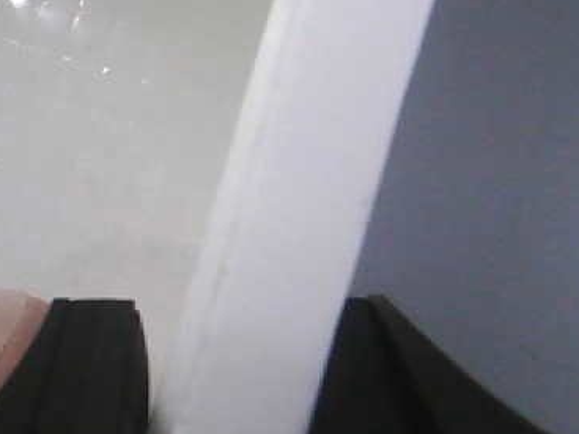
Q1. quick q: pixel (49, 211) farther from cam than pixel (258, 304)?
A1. yep

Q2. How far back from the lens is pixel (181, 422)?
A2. 88 millimeters

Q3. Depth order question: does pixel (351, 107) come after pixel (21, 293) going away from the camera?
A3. nope

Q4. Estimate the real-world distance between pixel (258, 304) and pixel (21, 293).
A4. 237 millimeters

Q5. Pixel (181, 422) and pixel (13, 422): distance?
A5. 19 millimeters

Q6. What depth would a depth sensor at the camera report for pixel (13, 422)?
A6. 86 millimeters

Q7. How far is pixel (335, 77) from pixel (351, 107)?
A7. 4 millimeters

